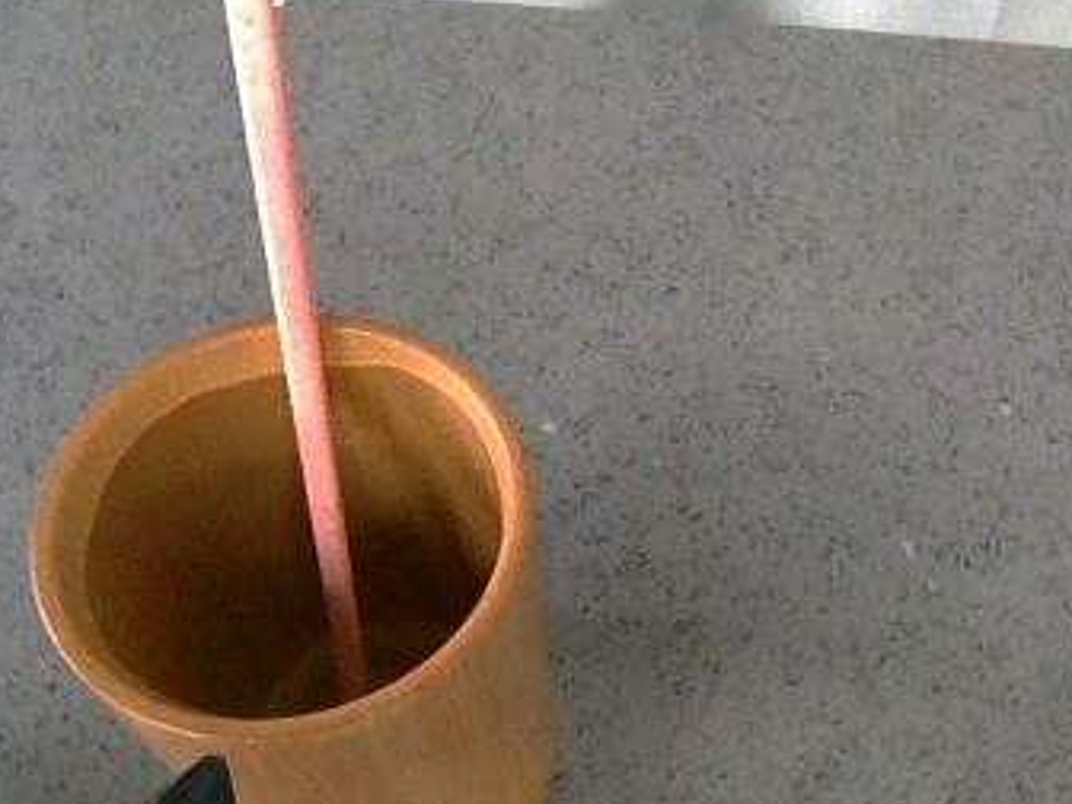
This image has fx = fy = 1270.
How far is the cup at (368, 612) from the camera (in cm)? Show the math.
Actual span ≈ 7.8 cm
Endpoints: (54, 641), (540, 597)
Span in pixels = √((540 − 54)² + (641 − 597)²) = 488 px
Depth = focal length × actual span / span in pixels = 1270 × 7.8 / 488 = 20.3 cm
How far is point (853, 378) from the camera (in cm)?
38.3
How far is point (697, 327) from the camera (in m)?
0.392
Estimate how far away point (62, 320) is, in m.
0.392
